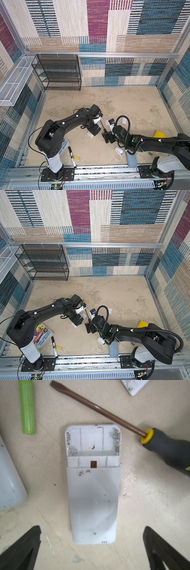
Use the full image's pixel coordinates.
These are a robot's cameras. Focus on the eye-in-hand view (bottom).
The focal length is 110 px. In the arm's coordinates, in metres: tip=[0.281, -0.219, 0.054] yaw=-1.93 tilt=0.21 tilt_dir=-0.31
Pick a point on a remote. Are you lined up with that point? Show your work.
Remote: at (93, 485)
Where the gripper would land: (90, 515)
Error right in the picture: about 0.003 m
Error up in the picture: about 0.033 m
Picture right, in the arm's axes = (cos(yaw), sin(yaw)) = (cos(-1.93), sin(-1.93)) = (-0.352, -0.936)
Picture up, in the arm's axes = (-sin(yaw), cos(yaw)) = (0.936, -0.352)
Move = error right * picture right + error up * picture up = 0.003 * (-0.352, -0.936) + 0.033 * (0.936, -0.352) = (0.030, -0.014) m
New position = tip + move = (0.281, -0.219) + (0.030, -0.014) = (0.311, -0.233) m
Length of the move = sqrt(0.030^2 + (-0.014)^2) = 0.033 m
Lined up (within 0.02 m)? 0.033 >= 0.02, so no
